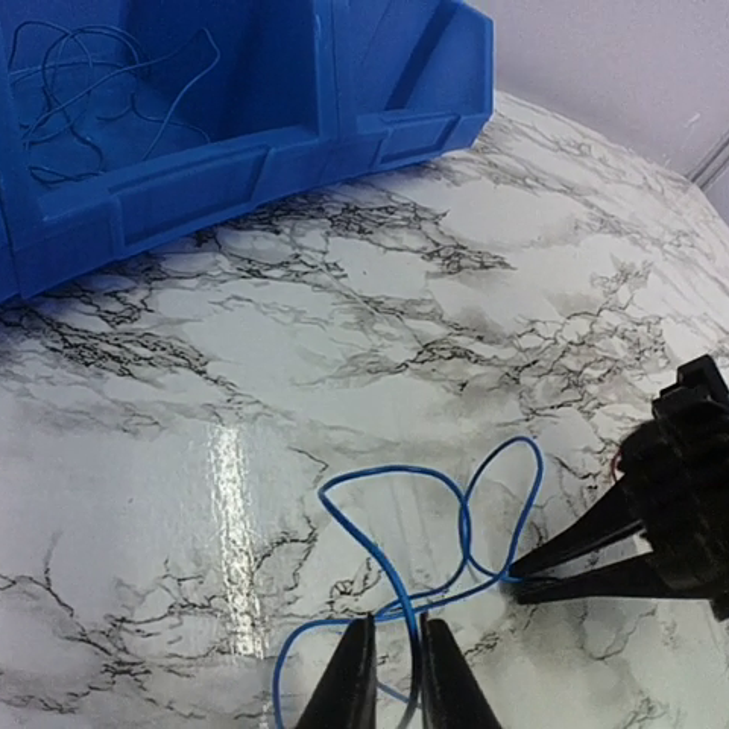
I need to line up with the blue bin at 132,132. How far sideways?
left: 15.2 centimetres
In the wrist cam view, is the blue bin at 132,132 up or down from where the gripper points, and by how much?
up: 11.1 centimetres
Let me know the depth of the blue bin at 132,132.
24.6 centimetres
